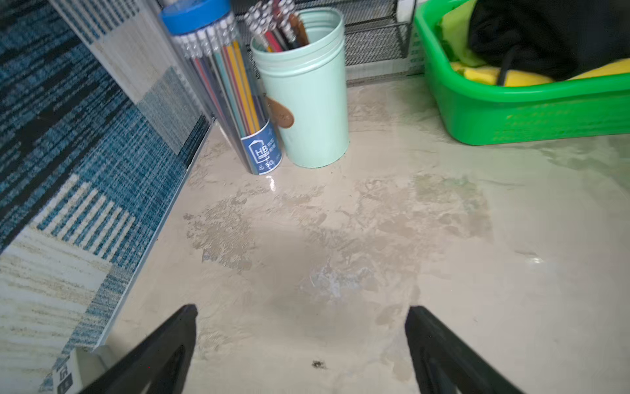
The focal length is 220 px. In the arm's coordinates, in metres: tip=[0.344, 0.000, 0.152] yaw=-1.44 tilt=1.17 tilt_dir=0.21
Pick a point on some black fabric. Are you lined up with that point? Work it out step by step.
Black fabric: at (569, 36)
Going straight down, the gripper lands at: (338, 355)
Error right in the picture ≈ 0.215 m
Error up in the picture ≈ 0.179 m
Picture right, in the arm's axes = (cos(yaw), sin(yaw)) = (cos(-1.44), sin(-1.44)) = (0.130, -0.991)
Picture up, in the arm's axes = (-sin(yaw), cos(yaw)) = (0.991, 0.130)
Move = error right × picture right + error up × picture up = 0.215 × (0.130, -0.991) + 0.179 × (0.991, 0.130) = (0.205, -0.190) m
New position = tip + move = (0.344, 0.000) + (0.205, -0.190) = (0.549, -0.190) m
Length of the move = √(0.205² + (-0.190)²) = 0.280 m
Lined up (within 0.02 m)? 0.280 ≥ 0.02, so no
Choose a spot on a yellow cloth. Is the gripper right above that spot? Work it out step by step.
Yellow cloth: at (484, 74)
Going straight down, the gripper lands at: (338, 355)
Error right in the picture ≈ 0.181 m
Error up in the picture ≈ 0.211 m
Picture right, in the arm's axes = (cos(yaw), sin(yaw)) = (cos(-1.44), sin(-1.44)) = (0.130, -0.991)
Picture up, in the arm's axes = (-sin(yaw), cos(yaw)) = (0.991, 0.130)
Move = error right × picture right + error up × picture up = 0.181 × (0.130, -0.991) + 0.211 × (0.991, 0.130) = (0.233, -0.152) m
New position = tip + move = (0.344, 0.000) + (0.233, -0.152) = (0.577, -0.152) m
Length of the move = √(0.233² + (-0.152)²) = 0.278 m
Lined up (within 0.02 m)? 0.278 ≥ 0.02, so no
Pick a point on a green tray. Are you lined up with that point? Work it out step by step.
Green tray: at (486, 114)
Going straight down, the gripper lands at: (338, 355)
Error right in the picture ≈ 0.191 m
Error up in the picture ≈ 0.199 m
Picture right, in the arm's axes = (cos(yaw), sin(yaw)) = (cos(-1.44), sin(-1.44)) = (0.130, -0.991)
Picture up, in the arm's axes = (-sin(yaw), cos(yaw)) = (0.991, 0.130)
Move = error right × picture right + error up × picture up = 0.191 × (0.130, -0.991) + 0.199 × (0.991, 0.130) = (0.222, -0.163) m
New position = tip + move = (0.344, 0.000) + (0.222, -0.163) = (0.566, -0.163) m
Length of the move = √(0.222² + (-0.163)²) = 0.275 m
Lined up (within 0.02 m)? 0.275 ≥ 0.02, so no
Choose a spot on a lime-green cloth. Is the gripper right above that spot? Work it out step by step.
Lime-green cloth: at (456, 21)
Going straight down, the gripper lands at: (338, 355)
Error right in the picture ≈ 0.215 m
Error up in the picture ≈ 0.361 m
Picture right, in the arm's axes = (cos(yaw), sin(yaw)) = (cos(-1.44), sin(-1.44)) = (0.130, -0.991)
Picture up, in the arm's axes = (-sin(yaw), cos(yaw)) = (0.991, 0.130)
Move = error right × picture right + error up × picture up = 0.215 × (0.130, -0.991) + 0.361 × (0.991, 0.130) = (0.386, -0.166) m
New position = tip + move = (0.344, 0.000) + (0.386, -0.166) = (0.730, -0.166) m
Length of the move = √(0.386² + (-0.166)²) = 0.420 m
Lined up (within 0.02 m)? 0.420 ≥ 0.02, so no
